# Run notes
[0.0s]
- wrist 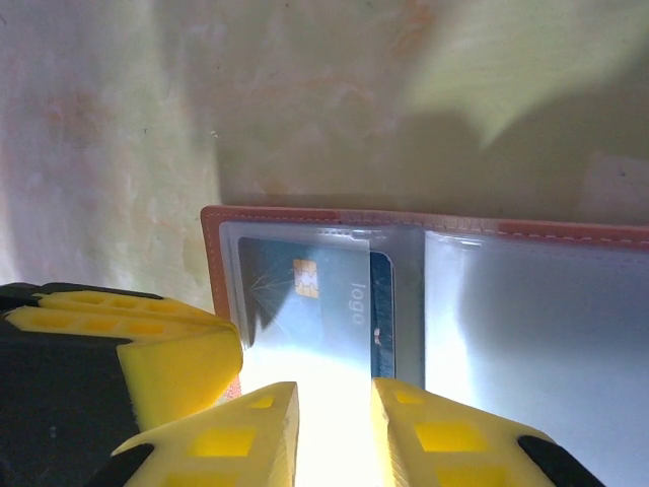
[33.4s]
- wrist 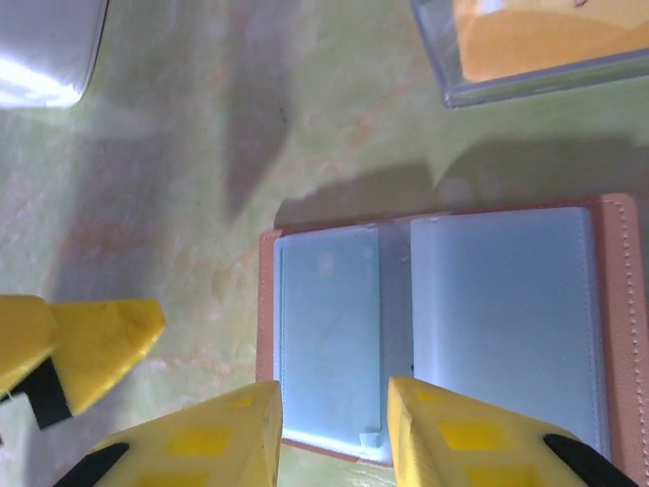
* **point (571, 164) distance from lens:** 140 mm.
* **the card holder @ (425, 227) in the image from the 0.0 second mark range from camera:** 99 mm.
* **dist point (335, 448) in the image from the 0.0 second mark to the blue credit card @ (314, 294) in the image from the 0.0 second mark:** 58 mm.
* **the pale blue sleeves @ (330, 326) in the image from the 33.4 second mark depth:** 175 mm.
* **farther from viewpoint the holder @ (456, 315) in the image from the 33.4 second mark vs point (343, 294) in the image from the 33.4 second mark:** Point (343, 294) in the image from the 33.4 second mark.
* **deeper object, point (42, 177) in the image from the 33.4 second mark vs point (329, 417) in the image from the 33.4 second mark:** Point (42, 177) in the image from the 33.4 second mark.
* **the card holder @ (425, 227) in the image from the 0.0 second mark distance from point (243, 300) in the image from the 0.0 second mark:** 76 mm.
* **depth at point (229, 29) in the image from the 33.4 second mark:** 252 mm.
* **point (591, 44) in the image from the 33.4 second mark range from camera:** 132 mm.
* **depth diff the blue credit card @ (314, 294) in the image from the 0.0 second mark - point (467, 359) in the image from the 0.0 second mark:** 24 mm.
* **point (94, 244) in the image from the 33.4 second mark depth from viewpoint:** 316 mm.
